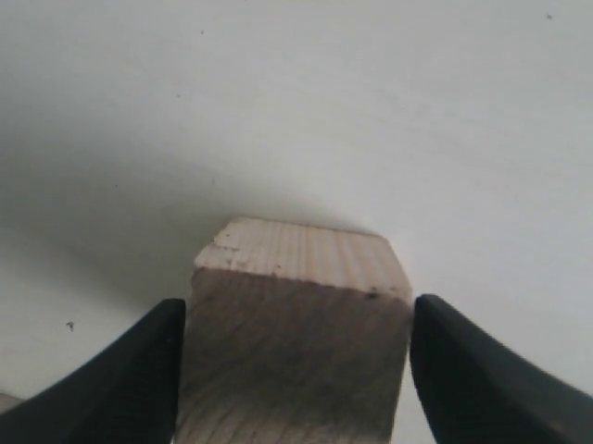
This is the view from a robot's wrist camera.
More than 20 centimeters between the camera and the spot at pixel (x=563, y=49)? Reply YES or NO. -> NO
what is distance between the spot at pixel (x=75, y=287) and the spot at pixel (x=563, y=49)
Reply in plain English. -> The spot at pixel (x=563, y=49) lies at a distance from the spot at pixel (x=75, y=287) of about 17.3 centimeters.
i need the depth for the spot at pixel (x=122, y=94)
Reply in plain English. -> The estimated depth of the spot at pixel (x=122, y=94) from the camera is 14.6 centimeters.
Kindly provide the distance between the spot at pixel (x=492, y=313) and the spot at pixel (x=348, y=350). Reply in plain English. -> The segment joining the spot at pixel (x=492, y=313) and the spot at pixel (x=348, y=350) has a length of 7.2 centimeters.
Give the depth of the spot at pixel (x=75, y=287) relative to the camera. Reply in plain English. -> Measured from the camera, the spot at pixel (x=75, y=287) is 15.8 centimeters away.
